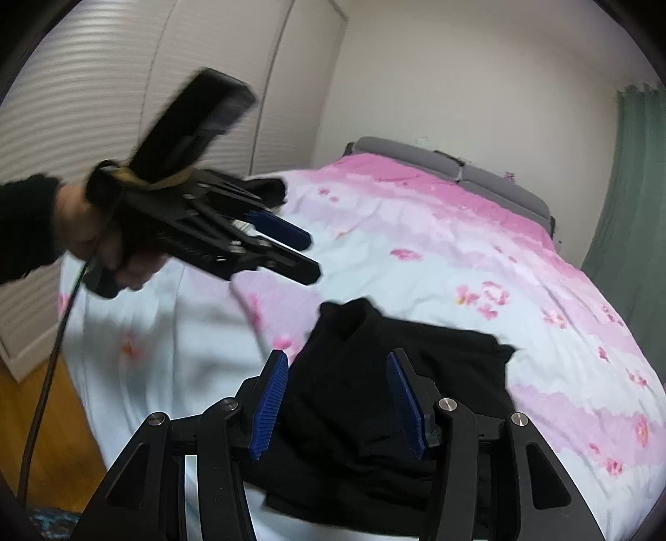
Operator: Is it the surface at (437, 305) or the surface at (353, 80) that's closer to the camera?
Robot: surface at (437, 305)
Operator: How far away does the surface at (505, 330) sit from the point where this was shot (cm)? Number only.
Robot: 37.4
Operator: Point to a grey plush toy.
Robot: grey plush toy not found
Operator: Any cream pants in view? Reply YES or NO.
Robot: NO
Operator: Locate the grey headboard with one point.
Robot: (416, 154)
